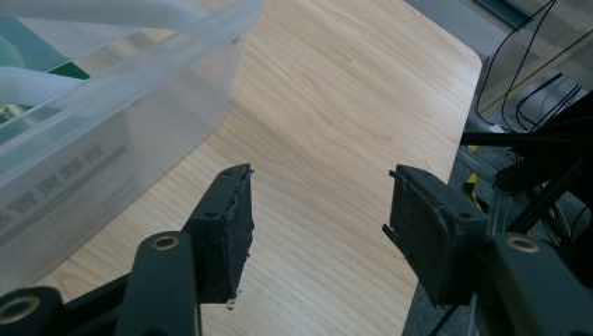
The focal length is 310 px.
<question>Report the depth value at the spot at <105, 52>. Use millimeters. A rough figure will do. Spell it out.</question>
<answer>Two hundred twenty-one millimetres</answer>
<question>Can you measure the spot at <378, 228> to the spot at <516, 14>? Use millimeters. A rough figure will do. Spell it out.</question>
<answer>One thousand two hundred eighty-two millimetres</answer>
<question>How far is the spot at <195, 66> from where the picture was taken? Use millimeters. A rough figure will do. Spell it out.</question>
<answer>One hundred forty-three millimetres</answer>
